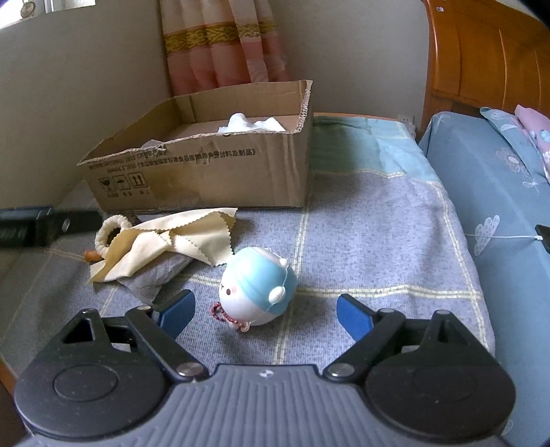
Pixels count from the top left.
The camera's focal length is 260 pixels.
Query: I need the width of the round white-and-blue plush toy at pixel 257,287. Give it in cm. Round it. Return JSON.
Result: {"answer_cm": 4}
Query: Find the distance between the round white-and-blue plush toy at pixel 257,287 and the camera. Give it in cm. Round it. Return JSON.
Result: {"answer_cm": 13}
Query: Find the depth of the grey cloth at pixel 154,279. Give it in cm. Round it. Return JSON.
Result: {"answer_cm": 18}
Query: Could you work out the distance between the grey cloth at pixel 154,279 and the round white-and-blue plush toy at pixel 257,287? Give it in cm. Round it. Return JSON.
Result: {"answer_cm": 10}
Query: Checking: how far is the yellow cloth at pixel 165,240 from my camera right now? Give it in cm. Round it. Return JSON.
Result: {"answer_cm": 20}
